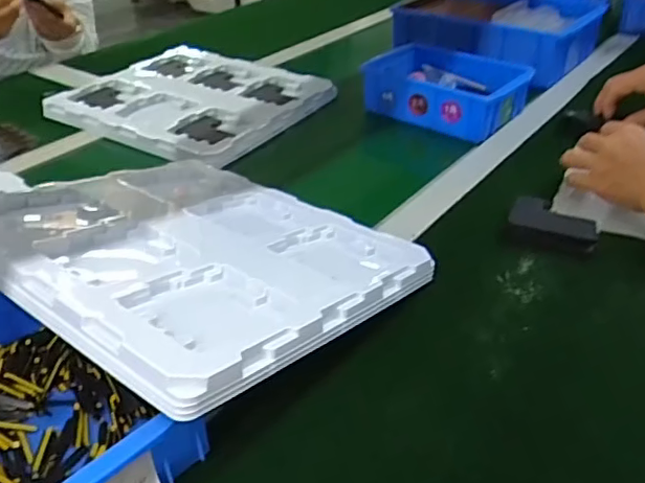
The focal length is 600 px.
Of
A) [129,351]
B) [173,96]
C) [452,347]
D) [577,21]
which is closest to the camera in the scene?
[129,351]

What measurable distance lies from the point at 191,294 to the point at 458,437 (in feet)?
0.68

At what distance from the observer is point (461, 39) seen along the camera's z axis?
3.304 ft

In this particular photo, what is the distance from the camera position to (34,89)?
3.169 feet

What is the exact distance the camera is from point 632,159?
0.58m

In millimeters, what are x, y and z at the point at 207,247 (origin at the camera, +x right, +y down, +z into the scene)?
(-93, 5, 486)

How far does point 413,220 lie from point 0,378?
401 mm

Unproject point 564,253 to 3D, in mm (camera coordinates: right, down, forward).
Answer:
(233, 12, 573)

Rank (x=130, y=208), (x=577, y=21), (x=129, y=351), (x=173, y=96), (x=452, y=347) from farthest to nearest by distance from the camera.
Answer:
(x=577, y=21) > (x=173, y=96) > (x=130, y=208) > (x=452, y=347) > (x=129, y=351)

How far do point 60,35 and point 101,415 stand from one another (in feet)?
2.99

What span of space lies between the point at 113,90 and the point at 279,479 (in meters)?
0.73

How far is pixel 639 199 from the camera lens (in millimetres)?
600

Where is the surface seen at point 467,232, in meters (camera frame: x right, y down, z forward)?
(0.144, -0.009, 0.593)

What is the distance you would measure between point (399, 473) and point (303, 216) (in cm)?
28.3

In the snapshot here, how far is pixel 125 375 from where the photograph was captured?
34.0 centimetres

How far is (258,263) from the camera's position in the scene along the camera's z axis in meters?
0.47

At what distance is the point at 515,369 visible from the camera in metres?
0.44

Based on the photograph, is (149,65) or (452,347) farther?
(149,65)

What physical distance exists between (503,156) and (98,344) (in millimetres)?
558

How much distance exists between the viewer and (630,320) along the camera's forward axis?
0.48m

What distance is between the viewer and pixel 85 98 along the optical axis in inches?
34.26

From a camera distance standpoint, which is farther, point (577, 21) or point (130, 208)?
point (577, 21)

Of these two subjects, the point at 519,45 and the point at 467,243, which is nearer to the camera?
the point at 467,243
